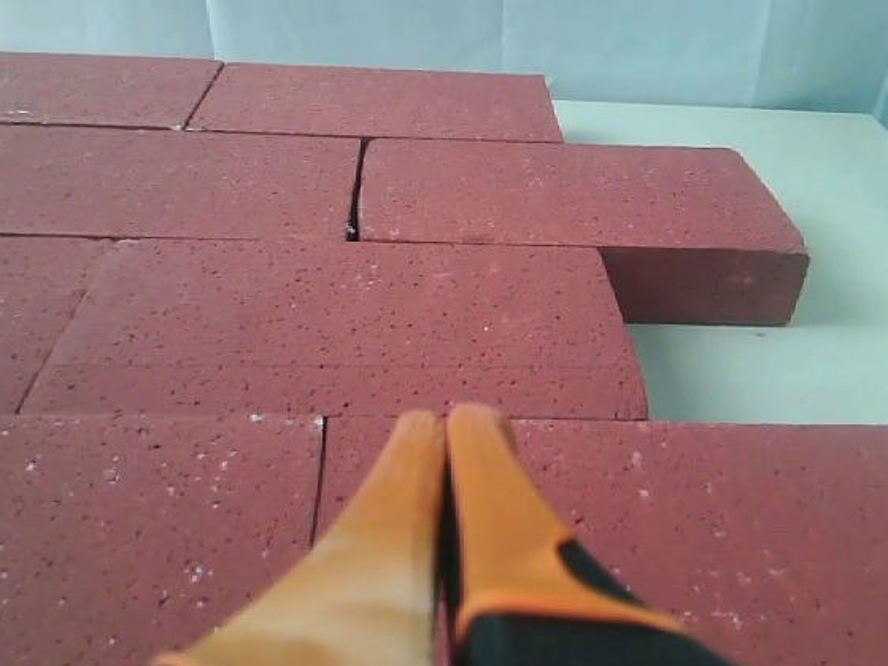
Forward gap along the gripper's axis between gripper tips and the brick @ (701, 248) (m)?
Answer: roughly 0.27 metres
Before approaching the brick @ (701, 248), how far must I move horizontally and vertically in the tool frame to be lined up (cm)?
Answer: 13 centimetres to the right / 6 centimetres down
